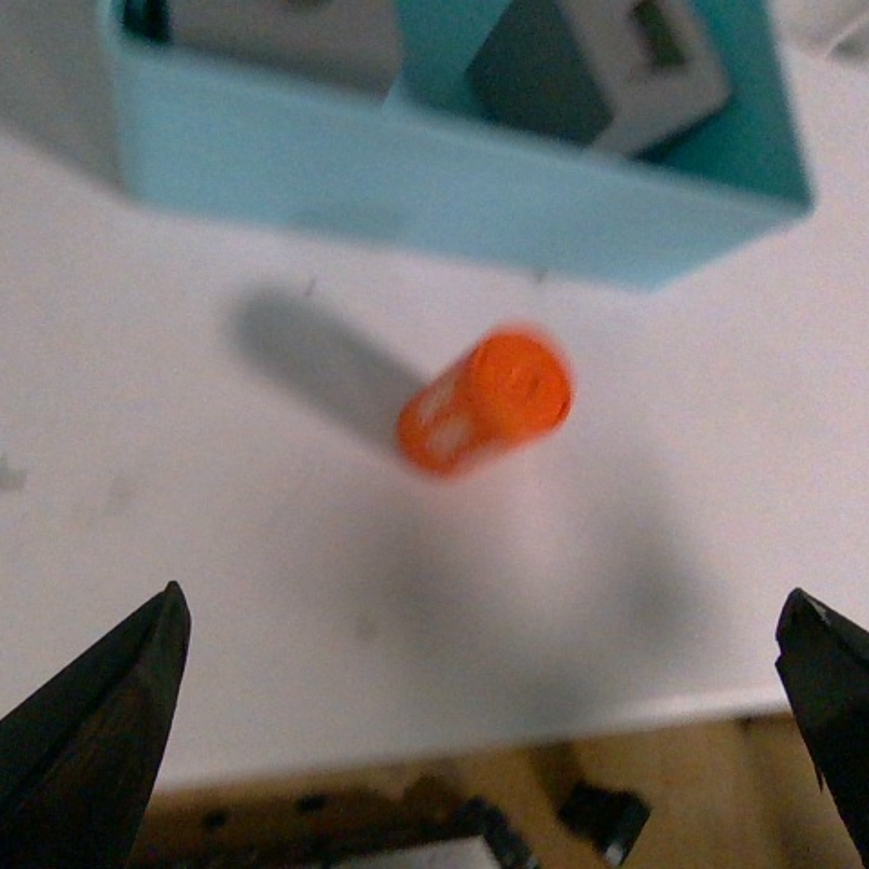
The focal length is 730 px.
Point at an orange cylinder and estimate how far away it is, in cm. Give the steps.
Location: (506, 393)
Endpoints: (450, 366), (516, 445)
Size in the image = √((516 − 450)² + (445 − 366)²) = 103 px
Physical size ≈ 4.1 cm
Depth = focal length × physical size / size in the image = 730 × 4.1 / 103 = 29.1 cm
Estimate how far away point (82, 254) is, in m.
0.313
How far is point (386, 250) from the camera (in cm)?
37.2
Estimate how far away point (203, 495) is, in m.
0.306
